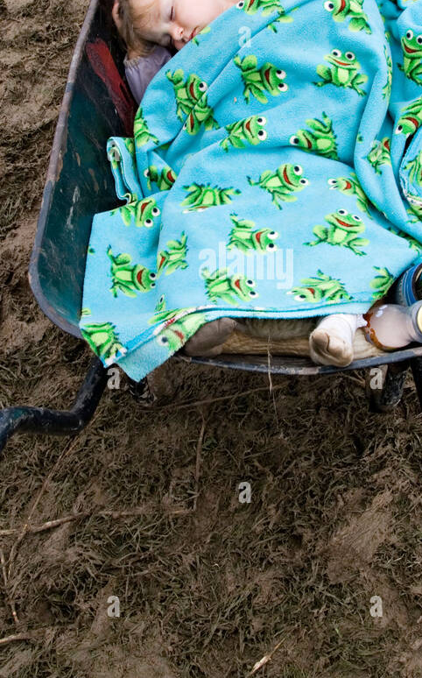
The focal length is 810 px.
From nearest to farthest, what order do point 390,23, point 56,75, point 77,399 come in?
point 77,399 < point 390,23 < point 56,75

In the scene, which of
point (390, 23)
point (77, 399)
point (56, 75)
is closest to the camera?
point (77, 399)

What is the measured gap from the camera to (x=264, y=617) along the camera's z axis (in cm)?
189

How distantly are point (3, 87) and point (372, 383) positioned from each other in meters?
1.73

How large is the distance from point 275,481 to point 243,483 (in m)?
0.08

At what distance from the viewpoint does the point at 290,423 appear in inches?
84.2

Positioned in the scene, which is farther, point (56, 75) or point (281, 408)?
point (56, 75)

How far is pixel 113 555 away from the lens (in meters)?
2.01

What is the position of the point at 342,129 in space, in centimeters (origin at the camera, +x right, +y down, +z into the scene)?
(30, -47, 179)

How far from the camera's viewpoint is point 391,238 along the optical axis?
1647 millimetres

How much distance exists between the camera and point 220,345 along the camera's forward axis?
1559mm

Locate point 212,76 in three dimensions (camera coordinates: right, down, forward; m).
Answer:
(0.00, -0.62, 1.87)

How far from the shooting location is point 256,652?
6.06 ft

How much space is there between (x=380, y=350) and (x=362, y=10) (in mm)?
841

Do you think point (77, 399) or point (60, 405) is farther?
point (60, 405)

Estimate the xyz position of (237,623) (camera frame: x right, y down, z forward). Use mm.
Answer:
(63, 651, 1876)

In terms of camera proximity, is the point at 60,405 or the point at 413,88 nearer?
the point at 413,88

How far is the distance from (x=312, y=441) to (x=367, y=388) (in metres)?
0.20

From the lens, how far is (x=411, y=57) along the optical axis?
1.86m

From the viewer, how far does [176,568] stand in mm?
1969

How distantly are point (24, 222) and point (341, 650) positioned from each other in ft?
5.20

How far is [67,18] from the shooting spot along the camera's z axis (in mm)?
3002

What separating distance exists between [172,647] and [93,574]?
26cm
